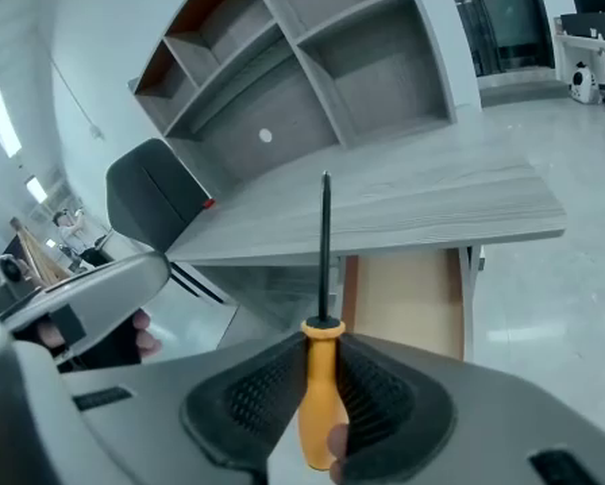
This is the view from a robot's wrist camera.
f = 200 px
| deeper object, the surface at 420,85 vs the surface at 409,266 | surface at 420,85 |
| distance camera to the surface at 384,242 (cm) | 21.6 |
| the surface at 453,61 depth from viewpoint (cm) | 29.1 |
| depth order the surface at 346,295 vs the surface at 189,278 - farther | surface at 189,278 |
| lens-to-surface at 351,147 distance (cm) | 47.5 |
